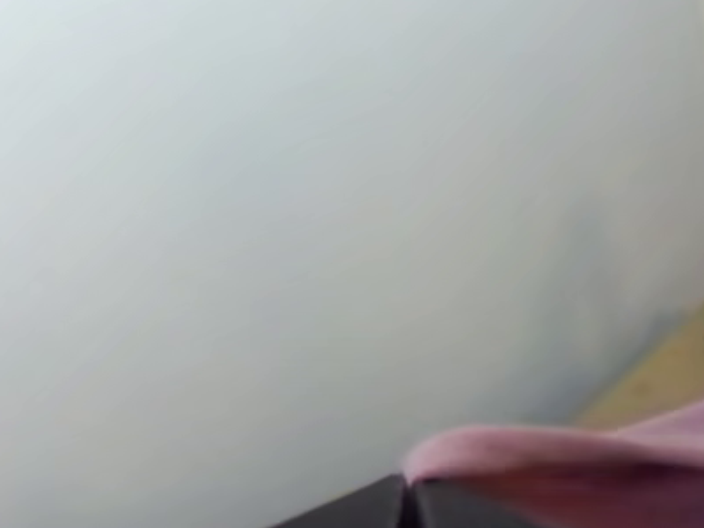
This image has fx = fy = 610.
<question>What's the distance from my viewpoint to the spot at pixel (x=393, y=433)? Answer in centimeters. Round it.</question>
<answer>Somewhere near 71 centimeters.</answer>
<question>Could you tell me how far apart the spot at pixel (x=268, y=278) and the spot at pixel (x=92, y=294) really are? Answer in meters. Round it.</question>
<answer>Roughly 0.18 meters in a straight line.</answer>
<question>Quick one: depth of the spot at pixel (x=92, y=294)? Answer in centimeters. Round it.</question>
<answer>Roughly 52 centimeters.</answer>
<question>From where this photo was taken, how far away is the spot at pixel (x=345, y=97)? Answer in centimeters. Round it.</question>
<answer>63 centimeters, roughly.</answer>
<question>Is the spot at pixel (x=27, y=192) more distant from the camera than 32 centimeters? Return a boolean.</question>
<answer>true</answer>
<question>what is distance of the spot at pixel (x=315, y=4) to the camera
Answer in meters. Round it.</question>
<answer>Looks like 0.60 meters.</answer>
